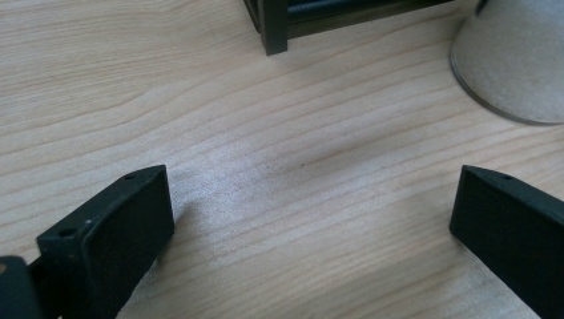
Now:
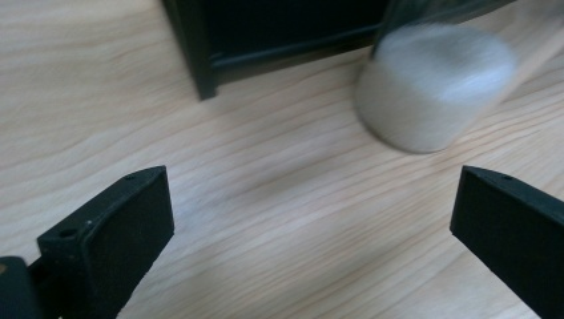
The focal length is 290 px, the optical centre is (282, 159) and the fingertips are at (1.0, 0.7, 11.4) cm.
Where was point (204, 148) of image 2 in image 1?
[272, 107]
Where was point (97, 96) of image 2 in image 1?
[156, 48]
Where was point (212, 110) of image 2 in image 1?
[281, 66]
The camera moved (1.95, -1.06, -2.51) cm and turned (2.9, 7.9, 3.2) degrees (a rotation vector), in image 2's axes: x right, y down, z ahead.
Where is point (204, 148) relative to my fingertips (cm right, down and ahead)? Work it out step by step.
Match in image 1: (272, 107)
Lens distortion: small
With the camera's turn undone = (272, 107) rotated by (-2.9, -7.9, -3.2) degrees = (229, 123)
Disparity in x = 229 − 204 = 25 px
Pixels from centre = 229 − 282 = -53 px
Depth = (focal length × move right − pixels from centre × move ahead) ÷ disparity = (290 × 1.95 − (-53) × (-2.51)) ÷ 25 = (565.5 − 133.03) ÷ 25 = 432.47 ÷ 25 = 17.3 cm
Right of the camera = (x − centre x) × depth ÷ focal length = (204 − 282) × 17.3 ÷ 290 = -4.7 cm
Down from the camera = (y − centre y) × depth ÷ focal length = (148 − 159) × 17.3 ÷ 290 = -0.7 cm
From the fingertips = (right, down, depth) − fingertips = (-4.7, -0.7, 17.3) − (1.0, 0.7, 11.4) = (-5.7, -1.4, 5.9) cm
Between the fingers? no
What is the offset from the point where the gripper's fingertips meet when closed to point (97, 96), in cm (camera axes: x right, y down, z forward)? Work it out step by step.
Match in image 1: (156, 48)
Lens distortion: small
With the camera's turn undone = (156, 48) rotated by (-2.9, -7.9, -3.2) degrees = (102, 66)
Disparity in y = 66 − 96 = -30 px
Pixels from centre = 66 − 159 = -93 px
Depth = (focal length × move down − pixels from centre × move ahead) ÷ disparity = (290 × (-1.06) − (-93) × (-2.51)) ÷ (-30) = (-307.4 − 233.43) ÷ (-30) = -540.83 ÷ (-30) = 18.0 cm
Right of the camera = (x − centre x) × depth ÷ focal length = (97 − 282) × 18.0 ÷ 290 = -11.5 cm
Down from the camera = (y − centre y) × depth ÷ focal length = (96 − 159) × 18.0 ÷ 290 = -3.9 cm
From the fingertips = (right, down, depth) − fingertips = (-11.5, -3.9, 18.0) − (1.0, 0.7, 11.4) = (-12.5, -4.6, 6.6) cm
Between the fingers? no
